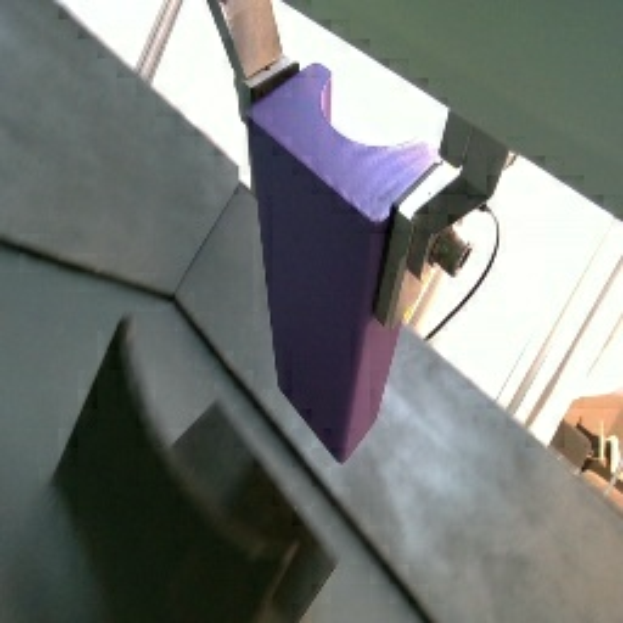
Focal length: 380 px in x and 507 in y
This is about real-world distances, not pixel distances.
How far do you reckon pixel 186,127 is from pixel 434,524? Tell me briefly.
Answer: They're about 48.2 cm apart.
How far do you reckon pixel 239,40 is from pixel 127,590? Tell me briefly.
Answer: They're about 17.3 cm apart.
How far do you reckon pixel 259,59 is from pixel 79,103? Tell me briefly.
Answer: They're about 35.4 cm apart.
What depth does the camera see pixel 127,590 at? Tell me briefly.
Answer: Depth: 16.5 cm.
